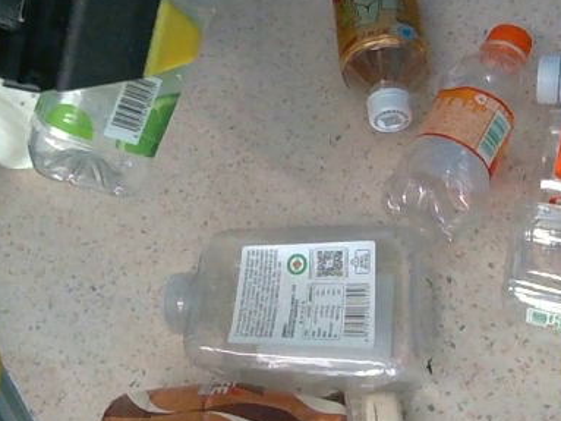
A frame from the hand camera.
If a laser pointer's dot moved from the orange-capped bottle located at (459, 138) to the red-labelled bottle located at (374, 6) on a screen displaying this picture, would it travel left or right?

Left

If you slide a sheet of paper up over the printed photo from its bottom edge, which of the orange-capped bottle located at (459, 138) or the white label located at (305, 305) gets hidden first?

The white label

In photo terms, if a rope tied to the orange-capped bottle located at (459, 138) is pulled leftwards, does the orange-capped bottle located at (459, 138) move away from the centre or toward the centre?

Toward the centre

